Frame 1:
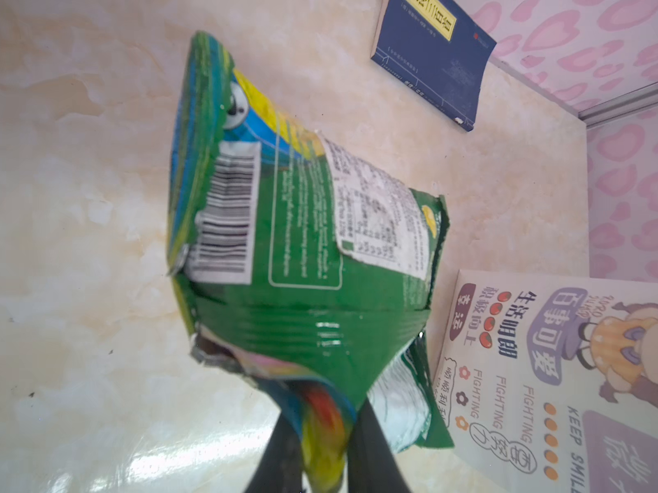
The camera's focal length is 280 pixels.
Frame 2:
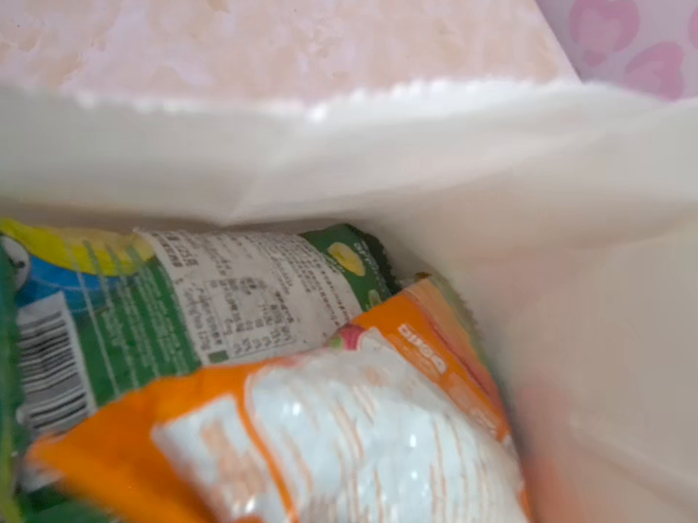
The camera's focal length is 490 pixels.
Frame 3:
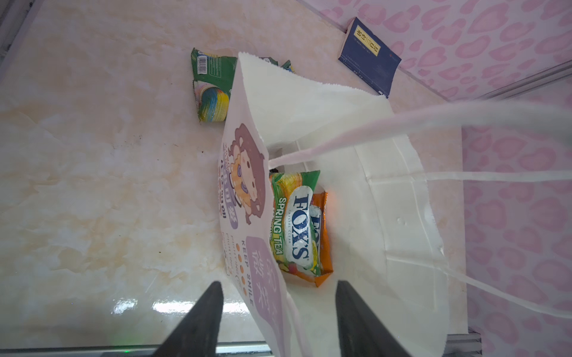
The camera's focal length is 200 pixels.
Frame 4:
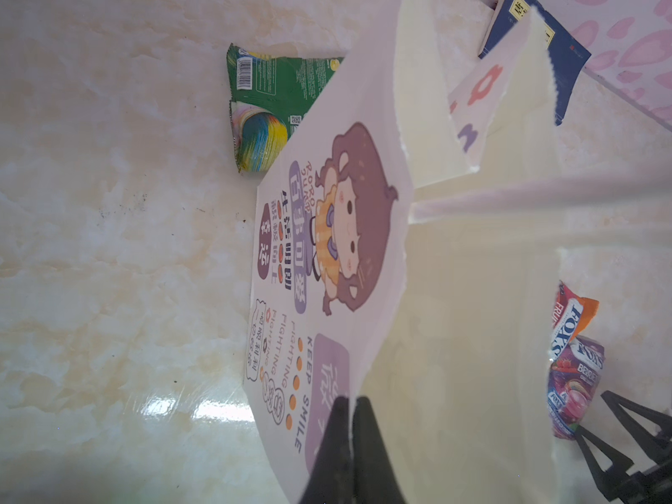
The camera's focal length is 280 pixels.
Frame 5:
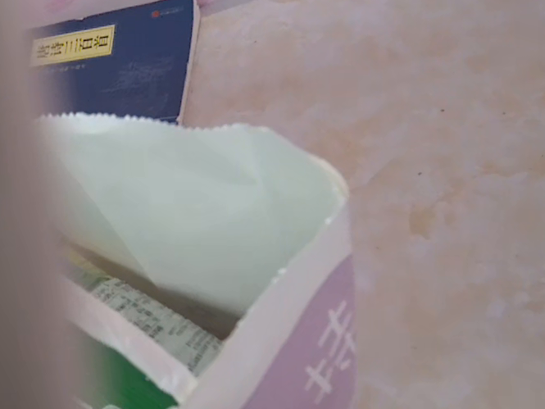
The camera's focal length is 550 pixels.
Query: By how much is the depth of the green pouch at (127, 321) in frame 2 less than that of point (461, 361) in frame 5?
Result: 10.1 in
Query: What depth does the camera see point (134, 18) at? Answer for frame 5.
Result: 21.2 in
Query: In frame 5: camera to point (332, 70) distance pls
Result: 19.5 in
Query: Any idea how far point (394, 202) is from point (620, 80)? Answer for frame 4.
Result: 30.7 in
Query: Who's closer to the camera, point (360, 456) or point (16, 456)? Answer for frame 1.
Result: point (360, 456)
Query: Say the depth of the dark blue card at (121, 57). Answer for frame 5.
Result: 20.6 in
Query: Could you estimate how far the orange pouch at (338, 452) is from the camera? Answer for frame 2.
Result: 3.3 in
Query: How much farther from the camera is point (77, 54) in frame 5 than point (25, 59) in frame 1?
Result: 13.6 in
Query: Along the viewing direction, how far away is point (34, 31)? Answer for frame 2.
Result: 11.4 in
